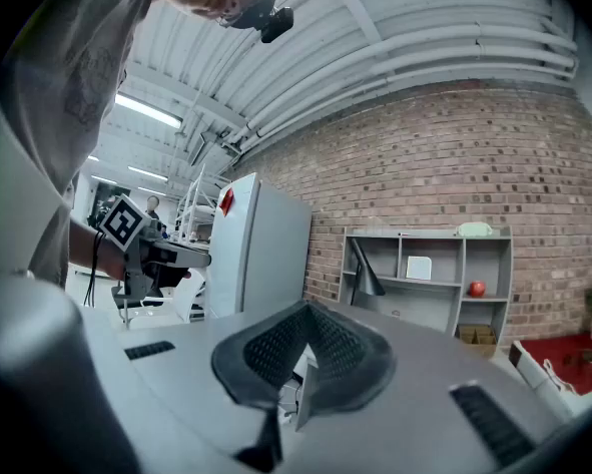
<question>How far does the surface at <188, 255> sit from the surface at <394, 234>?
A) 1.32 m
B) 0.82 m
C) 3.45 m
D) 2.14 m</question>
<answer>B)</answer>
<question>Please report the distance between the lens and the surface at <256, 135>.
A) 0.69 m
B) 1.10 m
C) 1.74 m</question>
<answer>C)</answer>
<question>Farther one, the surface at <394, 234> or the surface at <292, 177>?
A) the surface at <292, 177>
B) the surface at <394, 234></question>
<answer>A)</answer>
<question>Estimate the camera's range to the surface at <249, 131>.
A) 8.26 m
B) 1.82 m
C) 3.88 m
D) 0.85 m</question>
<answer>B)</answer>
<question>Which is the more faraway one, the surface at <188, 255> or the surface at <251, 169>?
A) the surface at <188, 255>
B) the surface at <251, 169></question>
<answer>B)</answer>
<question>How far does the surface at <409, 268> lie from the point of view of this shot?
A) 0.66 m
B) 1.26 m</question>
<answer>A)</answer>
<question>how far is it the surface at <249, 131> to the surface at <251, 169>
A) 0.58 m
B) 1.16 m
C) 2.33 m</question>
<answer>A)</answer>
